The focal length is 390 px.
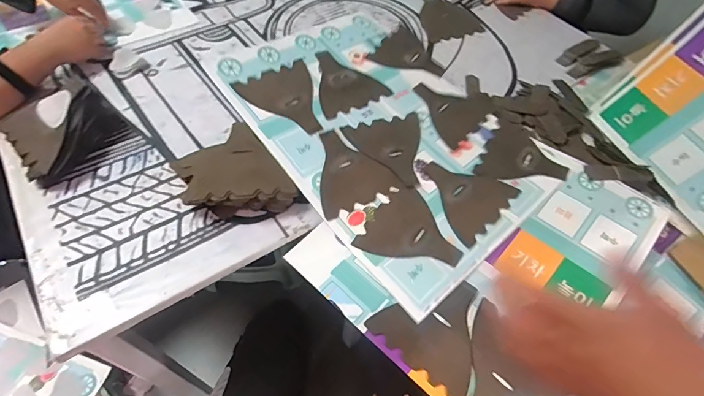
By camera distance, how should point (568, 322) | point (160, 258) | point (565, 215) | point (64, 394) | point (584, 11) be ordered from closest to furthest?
point (568, 322), point (160, 258), point (565, 215), point (64, 394), point (584, 11)

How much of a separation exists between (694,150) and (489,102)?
0.346 metres

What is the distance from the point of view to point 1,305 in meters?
0.808

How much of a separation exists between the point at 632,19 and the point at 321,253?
1.091 meters

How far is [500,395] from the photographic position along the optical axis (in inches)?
18.80

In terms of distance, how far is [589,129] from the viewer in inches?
30.46

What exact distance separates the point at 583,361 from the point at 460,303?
0.280 m

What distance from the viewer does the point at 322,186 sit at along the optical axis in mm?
611

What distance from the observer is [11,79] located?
2.323 ft

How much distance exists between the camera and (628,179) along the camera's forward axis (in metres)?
0.663

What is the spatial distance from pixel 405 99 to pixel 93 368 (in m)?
0.782

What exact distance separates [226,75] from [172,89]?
17.4 centimetres

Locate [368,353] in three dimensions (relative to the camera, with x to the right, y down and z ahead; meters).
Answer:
(0.054, 0.502, 1.259)

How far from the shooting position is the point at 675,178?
679 mm

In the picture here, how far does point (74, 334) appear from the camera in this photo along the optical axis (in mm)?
488

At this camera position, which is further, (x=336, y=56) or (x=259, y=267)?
(x=259, y=267)

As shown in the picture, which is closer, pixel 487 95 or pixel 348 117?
pixel 348 117

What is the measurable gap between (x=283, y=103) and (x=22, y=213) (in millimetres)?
433

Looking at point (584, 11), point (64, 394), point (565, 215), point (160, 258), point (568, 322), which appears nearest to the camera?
point (568, 322)

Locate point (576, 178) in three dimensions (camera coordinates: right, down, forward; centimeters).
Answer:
(38.2, -3.4, 66.6)

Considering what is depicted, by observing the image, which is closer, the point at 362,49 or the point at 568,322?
the point at 568,322

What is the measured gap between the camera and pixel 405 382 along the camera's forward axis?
1030 millimetres

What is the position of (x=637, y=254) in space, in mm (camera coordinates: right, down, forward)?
(434, 86, 594)
